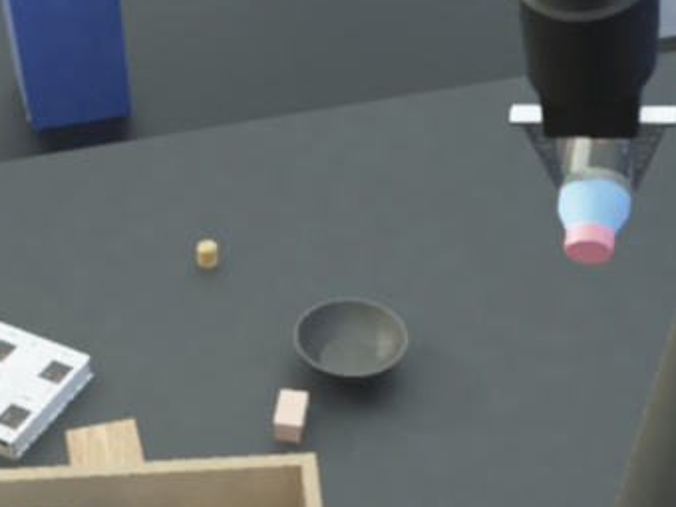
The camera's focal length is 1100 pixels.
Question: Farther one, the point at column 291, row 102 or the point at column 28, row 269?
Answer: the point at column 291, row 102

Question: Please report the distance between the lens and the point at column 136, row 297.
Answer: 120 cm

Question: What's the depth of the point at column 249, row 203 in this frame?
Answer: 134 cm

